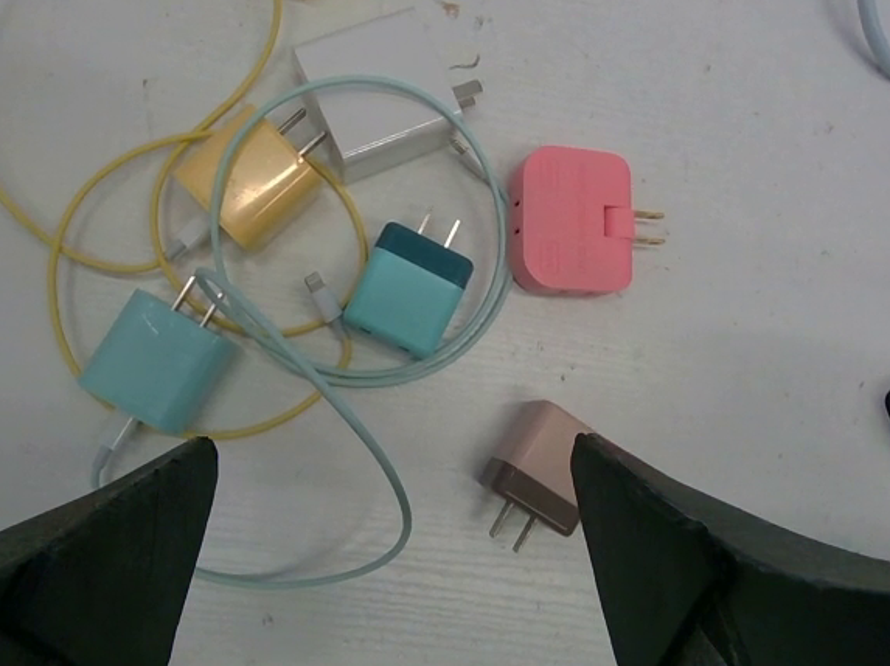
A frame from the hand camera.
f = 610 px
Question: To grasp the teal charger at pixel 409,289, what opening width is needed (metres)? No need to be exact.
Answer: 0.04 metres.

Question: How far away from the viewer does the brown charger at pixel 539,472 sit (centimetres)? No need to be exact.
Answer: 25 centimetres.

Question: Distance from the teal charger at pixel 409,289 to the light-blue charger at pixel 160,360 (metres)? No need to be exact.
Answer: 0.10 metres.

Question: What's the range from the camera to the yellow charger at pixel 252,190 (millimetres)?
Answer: 232 millimetres.

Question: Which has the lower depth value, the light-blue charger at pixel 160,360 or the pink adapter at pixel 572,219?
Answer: The light-blue charger.

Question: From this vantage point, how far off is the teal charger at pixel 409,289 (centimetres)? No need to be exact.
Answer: 24 centimetres.

